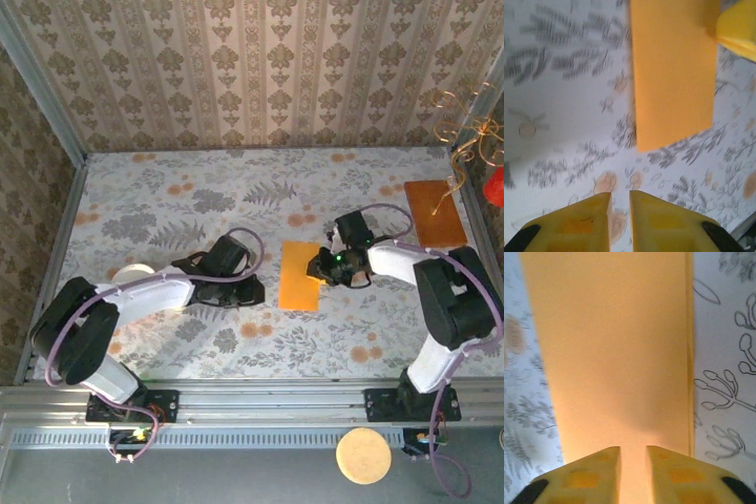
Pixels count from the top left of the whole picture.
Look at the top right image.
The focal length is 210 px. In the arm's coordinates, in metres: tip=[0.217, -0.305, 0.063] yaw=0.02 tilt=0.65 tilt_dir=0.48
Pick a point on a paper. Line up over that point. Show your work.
Paper: pixel (673, 74)
Going straight down, the gripper lands at: (579, 169)
Offset right in the picture ≈ 0.079 m
Offset up in the picture ≈ 0.061 m
Picture right, in the arm's axes = (cos(yaw), sin(yaw)) = (cos(0.02), sin(0.02)) = (1.000, 0.020)
Picture up, in the arm's axes = (-sin(yaw), cos(yaw)) = (-0.020, 1.000)
Move = offset right × picture right + offset up × picture up = 0.079 × (1.000, 0.020) + 0.061 × (-0.020, 1.000) = (0.078, 0.063) m
Goal = tip + move = (0.217, -0.305) + (0.078, 0.063) = (0.295, -0.242) m
Length of the move = √(0.078² + 0.063²) = 0.100 m
Lined up already (within 0.02 m)? 0.100 ≥ 0.02, so no
